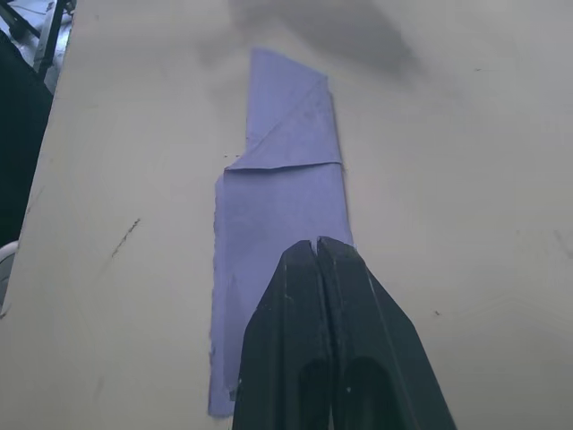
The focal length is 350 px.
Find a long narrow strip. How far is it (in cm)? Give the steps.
Pixel: (282, 205)
Edge pixels: (214, 232), (351, 236)
Span in the image = √((351 - 214)² + (236 - 232)²) = 137 px
Real span ≈ 4.3 cm
Distance from the camera = focal length × real span / span in the image = 350 × 4.3 / 137 = 11.0 cm
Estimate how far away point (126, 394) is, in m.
0.091
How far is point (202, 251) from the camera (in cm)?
10.8
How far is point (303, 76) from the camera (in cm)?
14.5
